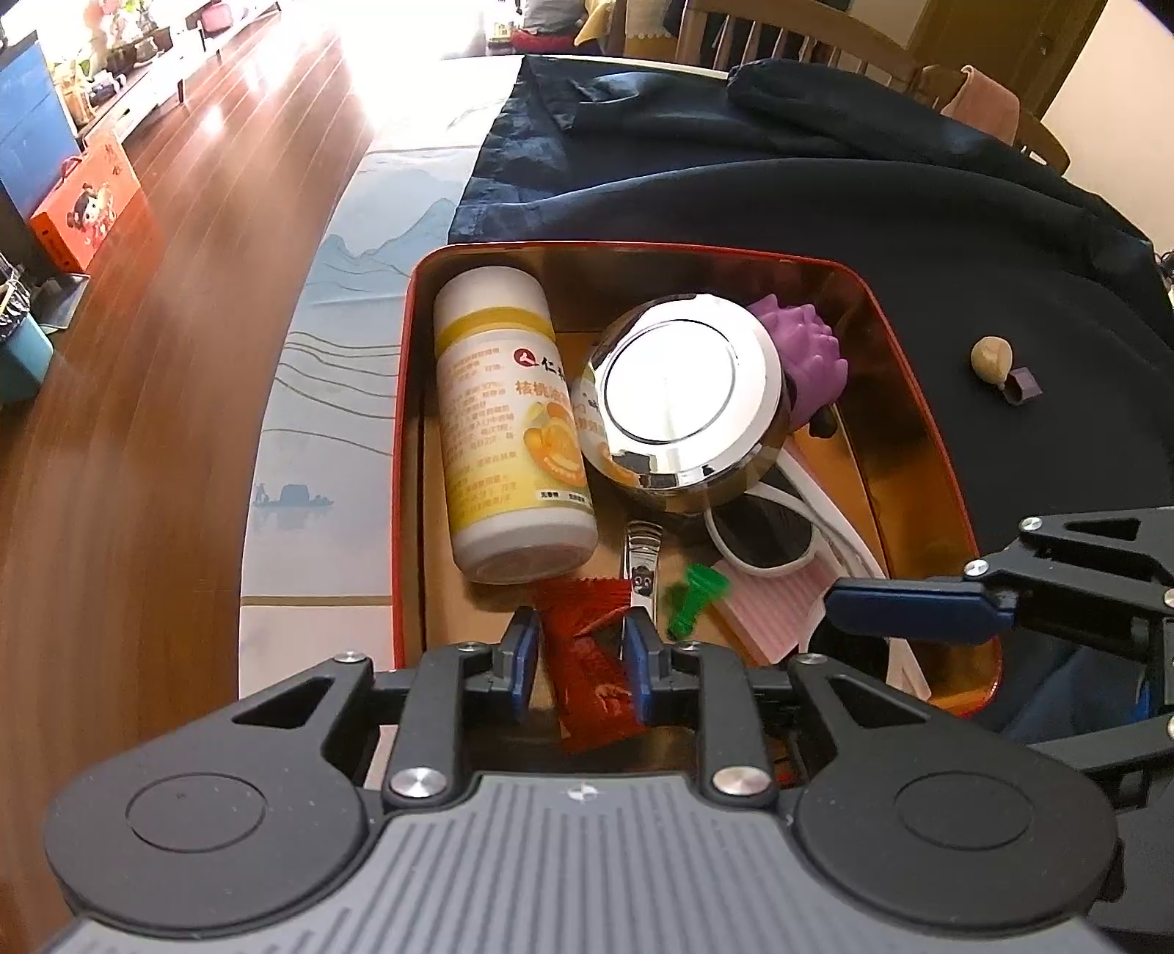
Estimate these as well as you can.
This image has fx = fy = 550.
Operator: Using only one horizontal arrow key, which one, left or right, walks a crosshair from the white bottle seen at (507, 434) onto the pink block seen at (771, 605)?
Robot: right
Operator: To push the beige knob away from the pink block seen at (771, 605), should I put my hand on the left or right side of the beige knob, as seen from the camera?
Robot: left
Operator: Suppose one were moved onto the camera's line of sight to the other, both keeping their distances. Which of the beige knob or the red sachet seen at (587, 678) would do the blocking?
Robot: the red sachet
Operator: If someone named the wrong side of the beige knob for the red sachet seen at (587, 678) from the camera's view, which side would the error say: right or left?
Robot: right
Operator: In a depth map from this camera where larger values mean farther, would the beige knob have a smaller value than the white bottle seen at (507, 434)?
Robot: no
